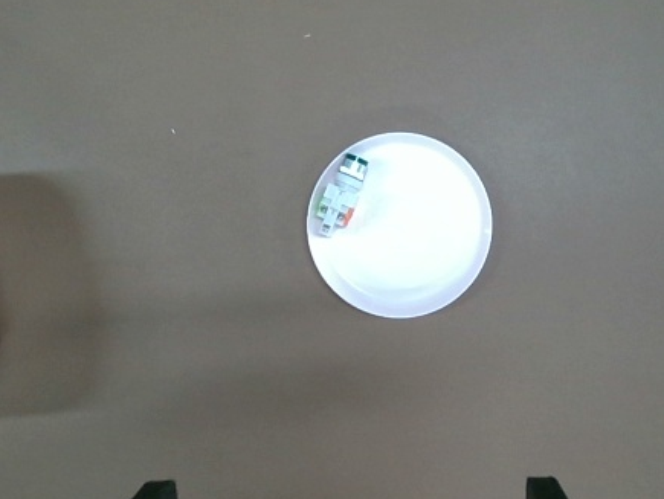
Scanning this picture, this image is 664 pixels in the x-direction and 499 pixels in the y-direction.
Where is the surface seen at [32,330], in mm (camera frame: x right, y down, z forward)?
(-319, 88, 661)

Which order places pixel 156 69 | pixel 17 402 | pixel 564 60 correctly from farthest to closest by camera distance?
pixel 17 402 → pixel 156 69 → pixel 564 60

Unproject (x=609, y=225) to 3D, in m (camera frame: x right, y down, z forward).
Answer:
(0.281, -0.025, 0.574)

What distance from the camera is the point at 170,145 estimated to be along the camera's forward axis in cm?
63.0

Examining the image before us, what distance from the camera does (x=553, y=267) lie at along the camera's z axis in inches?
23.00

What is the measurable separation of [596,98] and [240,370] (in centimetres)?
45.9

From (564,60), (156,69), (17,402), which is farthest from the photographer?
(17,402)

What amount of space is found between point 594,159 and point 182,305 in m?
0.451

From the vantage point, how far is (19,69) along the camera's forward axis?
64.6cm

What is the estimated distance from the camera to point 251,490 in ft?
2.099

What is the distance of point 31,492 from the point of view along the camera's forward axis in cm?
67.3

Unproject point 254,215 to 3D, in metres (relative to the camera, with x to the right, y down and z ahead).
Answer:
(-0.079, -0.034, 0.623)

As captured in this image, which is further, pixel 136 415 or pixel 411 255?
pixel 136 415

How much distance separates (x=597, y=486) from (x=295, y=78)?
0.529 meters

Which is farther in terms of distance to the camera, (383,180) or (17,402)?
(17,402)

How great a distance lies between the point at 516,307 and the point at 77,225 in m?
0.467

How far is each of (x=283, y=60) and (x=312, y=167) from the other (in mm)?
110

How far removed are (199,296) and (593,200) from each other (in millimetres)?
418

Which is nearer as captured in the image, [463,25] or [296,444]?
[463,25]

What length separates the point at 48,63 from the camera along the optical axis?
642 mm

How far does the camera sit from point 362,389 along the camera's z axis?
618 mm

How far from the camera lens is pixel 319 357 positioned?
24.49 inches

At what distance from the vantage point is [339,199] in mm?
573
